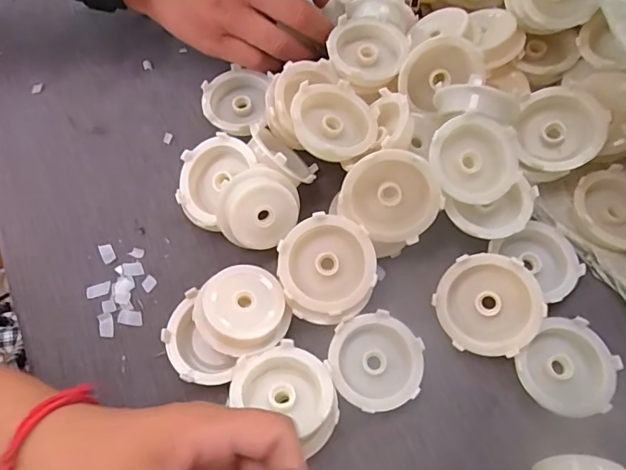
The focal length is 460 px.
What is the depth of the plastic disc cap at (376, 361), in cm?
26.8
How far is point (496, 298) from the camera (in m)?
0.263
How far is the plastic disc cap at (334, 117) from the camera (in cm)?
29.4
